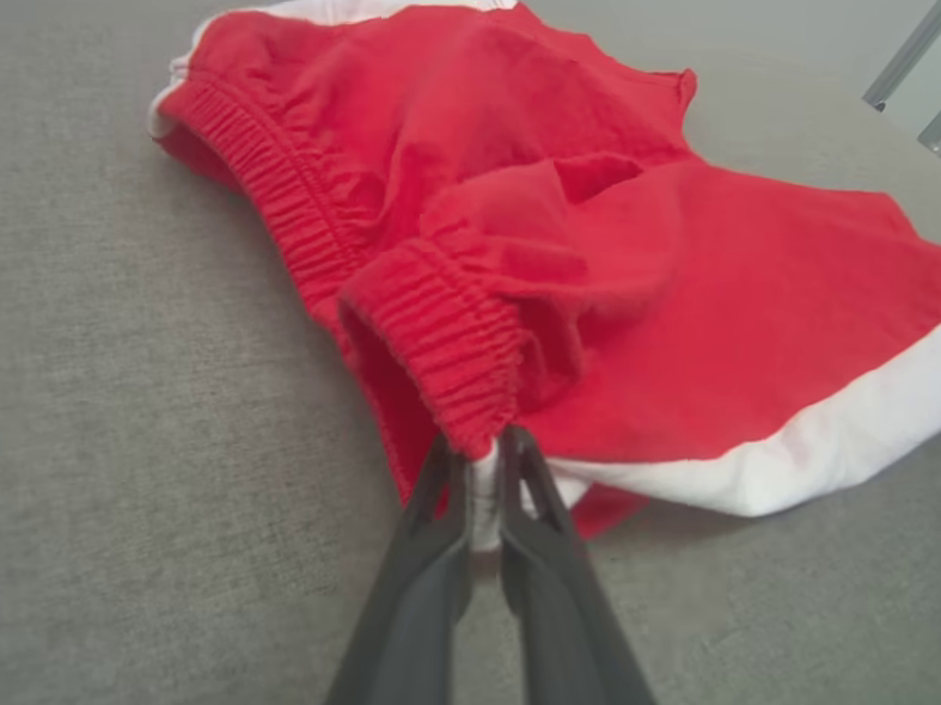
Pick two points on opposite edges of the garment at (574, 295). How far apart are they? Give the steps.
True span ~ 27.0 cm
Edge pixels: (151, 120), (923, 440)
Span in pixels = sqrt((923 - 151)**2 + (440 - 120)**2) = 836 px
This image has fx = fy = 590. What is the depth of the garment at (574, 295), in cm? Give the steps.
Distance = focal length * true span / span in pixels = 590 * 27.0 / 836 = 19.1 cm
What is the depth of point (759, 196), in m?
0.27
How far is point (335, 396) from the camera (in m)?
0.17
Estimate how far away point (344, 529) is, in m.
0.15
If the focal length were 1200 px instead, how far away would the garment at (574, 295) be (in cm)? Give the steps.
Distance = focal length * true span / span in pixels = 1200 * 27.0 / 836 = 38.8 cm
